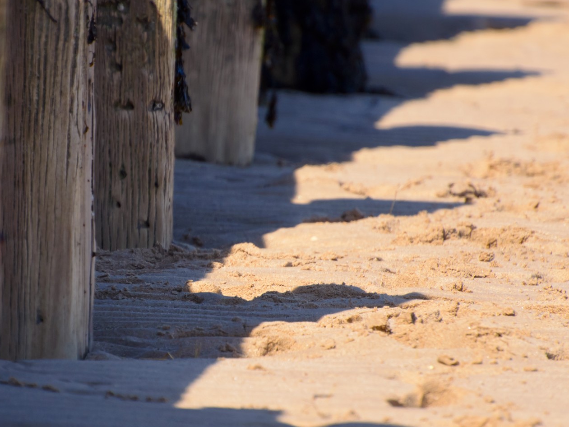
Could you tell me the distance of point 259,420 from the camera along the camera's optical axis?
509cm

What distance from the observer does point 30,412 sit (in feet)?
16.5

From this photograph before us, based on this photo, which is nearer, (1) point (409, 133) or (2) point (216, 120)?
(2) point (216, 120)

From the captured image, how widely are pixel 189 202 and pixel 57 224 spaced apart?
14.8 feet

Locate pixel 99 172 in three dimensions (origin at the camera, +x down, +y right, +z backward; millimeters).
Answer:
(-194, -882, -8384)

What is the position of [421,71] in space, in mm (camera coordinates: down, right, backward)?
(-1568, 1516, -19578)

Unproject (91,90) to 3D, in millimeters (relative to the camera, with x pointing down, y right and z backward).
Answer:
(-431, -672, -6152)

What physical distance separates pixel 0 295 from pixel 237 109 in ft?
20.9

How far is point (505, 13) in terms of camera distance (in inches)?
1039

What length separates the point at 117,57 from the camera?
8.32 metres

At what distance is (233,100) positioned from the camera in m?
12.0

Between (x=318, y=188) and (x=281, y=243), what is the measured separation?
200 centimetres

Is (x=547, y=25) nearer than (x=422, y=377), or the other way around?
(x=422, y=377)

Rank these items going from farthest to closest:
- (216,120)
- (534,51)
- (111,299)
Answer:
(534,51), (216,120), (111,299)

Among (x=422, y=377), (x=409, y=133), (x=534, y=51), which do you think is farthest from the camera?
(x=534, y=51)

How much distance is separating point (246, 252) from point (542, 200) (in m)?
2.54

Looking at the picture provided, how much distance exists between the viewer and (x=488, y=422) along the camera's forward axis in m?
5.13

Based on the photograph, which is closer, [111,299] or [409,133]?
[111,299]

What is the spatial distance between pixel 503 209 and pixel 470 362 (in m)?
4.15

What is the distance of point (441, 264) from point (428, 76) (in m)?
11.0

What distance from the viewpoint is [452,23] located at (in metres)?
24.9

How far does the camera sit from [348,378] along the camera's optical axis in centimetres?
572

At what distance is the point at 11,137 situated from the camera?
19.2 feet
